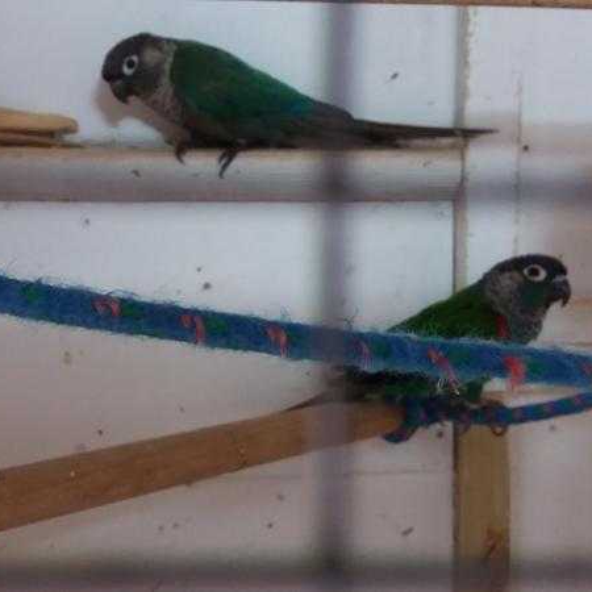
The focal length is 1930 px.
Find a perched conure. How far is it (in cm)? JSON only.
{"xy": [237, 101], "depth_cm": 123.5}
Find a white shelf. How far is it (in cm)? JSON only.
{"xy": [120, 172], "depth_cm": 121.4}
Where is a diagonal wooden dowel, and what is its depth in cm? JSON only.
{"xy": [57, 488], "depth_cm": 99.9}
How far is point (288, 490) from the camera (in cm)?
131.0
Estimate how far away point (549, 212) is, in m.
1.308
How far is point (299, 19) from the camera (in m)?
1.291
